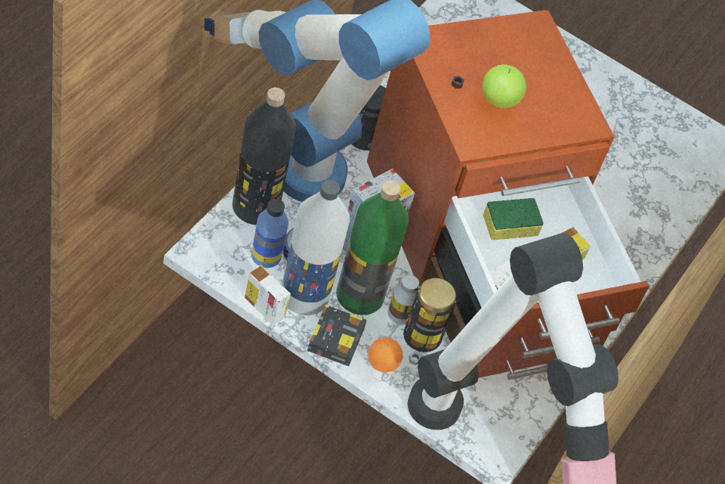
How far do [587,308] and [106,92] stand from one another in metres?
0.93

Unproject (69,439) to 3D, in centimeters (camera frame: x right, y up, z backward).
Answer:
(-65.2, -43.7, -349.2)

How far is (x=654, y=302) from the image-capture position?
156.98 inches

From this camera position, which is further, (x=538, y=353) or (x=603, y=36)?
(x=603, y=36)

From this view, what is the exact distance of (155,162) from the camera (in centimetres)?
316.5

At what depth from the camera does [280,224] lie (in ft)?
8.96

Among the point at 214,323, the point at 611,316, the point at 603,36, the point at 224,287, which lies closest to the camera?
the point at 611,316

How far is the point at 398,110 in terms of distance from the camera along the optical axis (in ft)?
9.17

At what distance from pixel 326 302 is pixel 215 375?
3.092ft

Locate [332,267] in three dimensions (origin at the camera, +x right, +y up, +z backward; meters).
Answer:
(-0.051, -0.043, -2.674)

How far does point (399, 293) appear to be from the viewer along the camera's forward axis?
2.74 meters

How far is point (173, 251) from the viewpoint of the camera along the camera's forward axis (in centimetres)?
280.5

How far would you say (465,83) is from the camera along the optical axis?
2.67m

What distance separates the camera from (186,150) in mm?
3273

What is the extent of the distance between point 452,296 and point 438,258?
4.56 inches

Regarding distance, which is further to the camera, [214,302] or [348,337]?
[214,302]

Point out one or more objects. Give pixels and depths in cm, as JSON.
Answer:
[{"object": "box", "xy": [267, 295], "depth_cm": 270.2}, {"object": "bottle", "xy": [403, 299], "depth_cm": 273.7}]

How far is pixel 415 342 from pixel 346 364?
0.421 ft
